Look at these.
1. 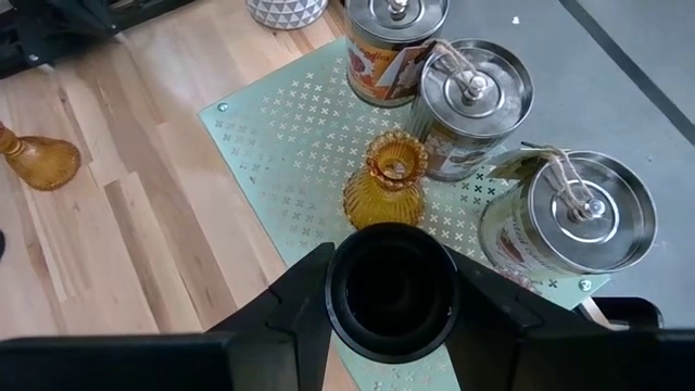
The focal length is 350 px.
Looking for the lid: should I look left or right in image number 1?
Right
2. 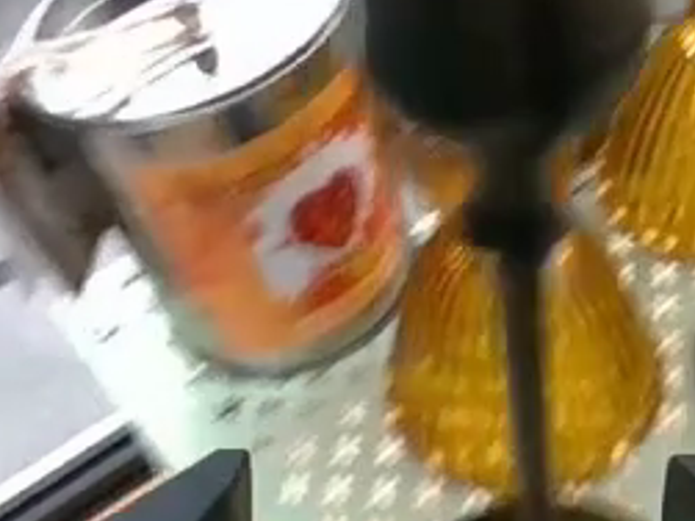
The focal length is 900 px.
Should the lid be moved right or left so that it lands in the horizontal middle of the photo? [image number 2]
Right
